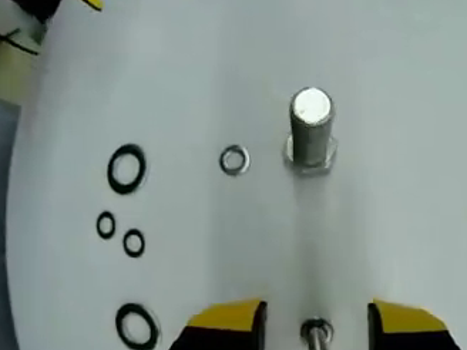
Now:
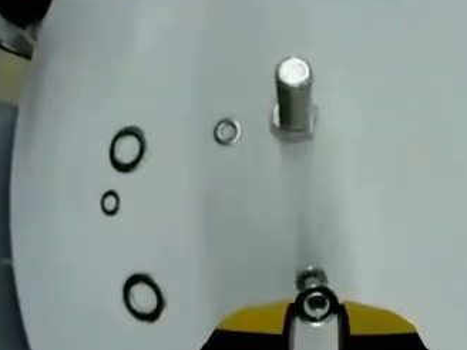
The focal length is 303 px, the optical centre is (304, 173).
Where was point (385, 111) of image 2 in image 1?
[410, 146]
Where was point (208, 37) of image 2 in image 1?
[220, 50]
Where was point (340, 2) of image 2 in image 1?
[367, 18]
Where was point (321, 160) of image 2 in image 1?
[337, 197]
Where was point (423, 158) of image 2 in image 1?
[448, 200]
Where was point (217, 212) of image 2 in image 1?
[219, 248]
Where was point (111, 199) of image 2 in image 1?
[107, 222]
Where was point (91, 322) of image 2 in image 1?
[83, 344]
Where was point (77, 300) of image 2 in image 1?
[69, 320]
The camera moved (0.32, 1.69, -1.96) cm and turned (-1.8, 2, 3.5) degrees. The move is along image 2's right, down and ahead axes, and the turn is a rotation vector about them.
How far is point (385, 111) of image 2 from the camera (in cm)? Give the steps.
Same point in image 1: (410, 146)
Lens distortion: too large to triangulate
Depth ~ 21.0 cm
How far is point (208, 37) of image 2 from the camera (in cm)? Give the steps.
Same point in image 1: (220, 50)
Lens distortion: too large to triangulate
Depth ~ 22.1 cm
